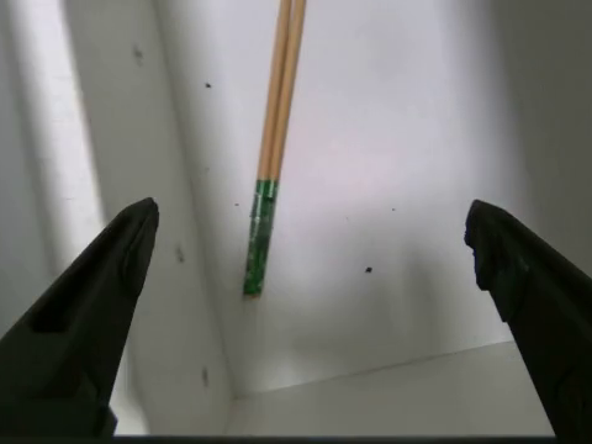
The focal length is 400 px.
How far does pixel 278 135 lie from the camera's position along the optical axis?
0.255 m

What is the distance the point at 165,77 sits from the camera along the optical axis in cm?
24.5

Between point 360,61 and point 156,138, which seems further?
point 360,61

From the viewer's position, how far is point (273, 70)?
0.255 meters

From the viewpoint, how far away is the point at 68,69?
4.69 inches

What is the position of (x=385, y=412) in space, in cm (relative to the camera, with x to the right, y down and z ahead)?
(4.8, 10.2, 21.5)

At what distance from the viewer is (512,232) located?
10.4 cm

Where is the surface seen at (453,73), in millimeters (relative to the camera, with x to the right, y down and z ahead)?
(99, -94, 254)

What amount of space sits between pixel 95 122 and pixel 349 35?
0.599ft

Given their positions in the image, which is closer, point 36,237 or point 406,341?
point 36,237

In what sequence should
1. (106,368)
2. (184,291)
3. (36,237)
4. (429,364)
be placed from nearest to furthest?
(106,368) < (36,237) < (184,291) < (429,364)

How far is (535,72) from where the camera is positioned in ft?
0.833

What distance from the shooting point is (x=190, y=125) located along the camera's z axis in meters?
0.255

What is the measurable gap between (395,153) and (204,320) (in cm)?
15.4

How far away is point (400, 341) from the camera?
25.2 centimetres

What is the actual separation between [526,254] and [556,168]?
0.639ft

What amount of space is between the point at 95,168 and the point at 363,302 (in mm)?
181
